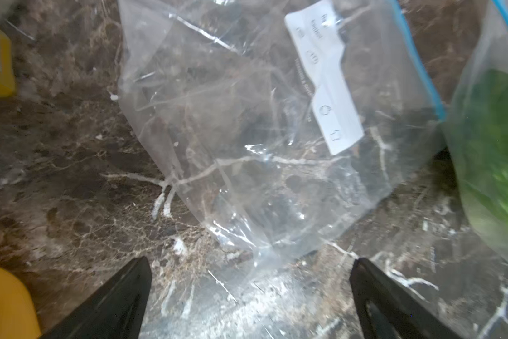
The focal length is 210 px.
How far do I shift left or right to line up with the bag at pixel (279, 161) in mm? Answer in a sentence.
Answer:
It's 30 mm to the right.
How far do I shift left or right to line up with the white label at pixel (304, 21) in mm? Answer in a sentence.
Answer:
It's 61 mm to the right.
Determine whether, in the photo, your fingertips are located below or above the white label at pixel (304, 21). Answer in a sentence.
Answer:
In the photo, the fingertips are below the white label at pixel (304, 21).
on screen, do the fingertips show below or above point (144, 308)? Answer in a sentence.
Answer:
The fingertips appear above point (144, 308) in the 2D image.
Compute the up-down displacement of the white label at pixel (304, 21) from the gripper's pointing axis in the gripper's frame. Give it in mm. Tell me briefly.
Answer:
Should be 104 mm up.
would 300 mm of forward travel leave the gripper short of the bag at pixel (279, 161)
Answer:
no
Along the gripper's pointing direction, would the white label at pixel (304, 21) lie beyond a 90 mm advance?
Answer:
yes
